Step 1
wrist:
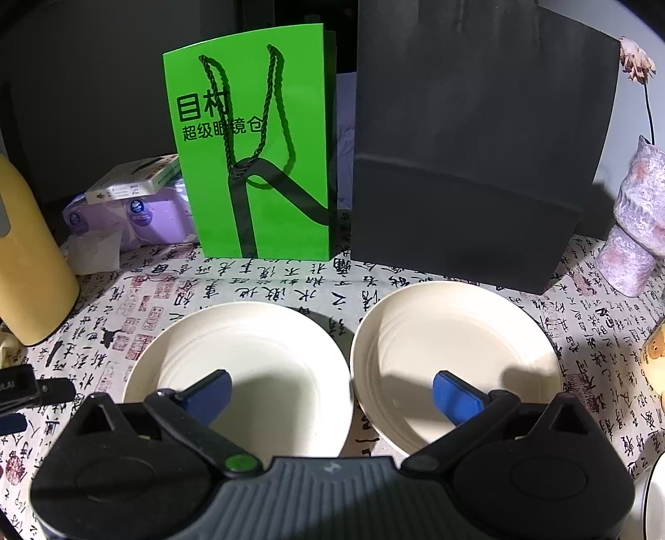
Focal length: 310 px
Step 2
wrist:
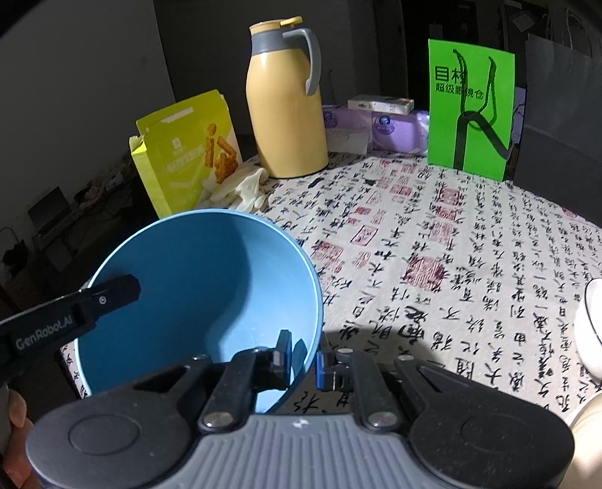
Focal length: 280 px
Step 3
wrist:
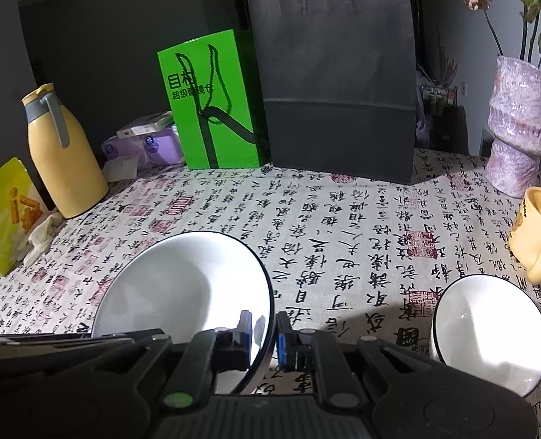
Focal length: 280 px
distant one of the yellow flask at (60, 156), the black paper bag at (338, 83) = yellow flask
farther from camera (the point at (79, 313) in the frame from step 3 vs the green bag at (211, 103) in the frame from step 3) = green bag at (211, 103) in the frame from step 3
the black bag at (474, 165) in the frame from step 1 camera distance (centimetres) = 26.1
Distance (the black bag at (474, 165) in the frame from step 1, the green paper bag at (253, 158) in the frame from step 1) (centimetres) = 22.5
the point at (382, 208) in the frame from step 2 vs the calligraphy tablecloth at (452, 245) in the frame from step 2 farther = point at (382, 208) in the frame from step 2
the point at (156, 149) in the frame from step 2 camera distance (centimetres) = 35.5
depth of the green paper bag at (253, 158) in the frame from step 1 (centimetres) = 29.3
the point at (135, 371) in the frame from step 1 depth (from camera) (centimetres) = 23.7
